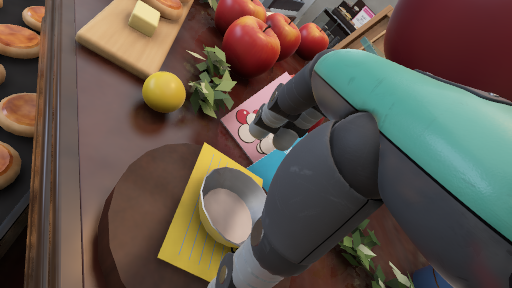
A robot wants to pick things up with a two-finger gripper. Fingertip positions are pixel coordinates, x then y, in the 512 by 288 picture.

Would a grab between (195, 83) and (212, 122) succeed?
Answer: Yes

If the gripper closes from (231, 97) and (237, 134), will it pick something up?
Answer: No

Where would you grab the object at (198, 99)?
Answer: [[191, 80], [223, 123]]

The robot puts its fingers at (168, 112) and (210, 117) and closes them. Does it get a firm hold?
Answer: No

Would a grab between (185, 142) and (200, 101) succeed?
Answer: No

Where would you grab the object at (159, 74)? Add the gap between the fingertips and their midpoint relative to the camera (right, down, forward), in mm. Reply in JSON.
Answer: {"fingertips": [[129, 108], [191, 110]], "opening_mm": 74, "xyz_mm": [-97, -36, 302]}

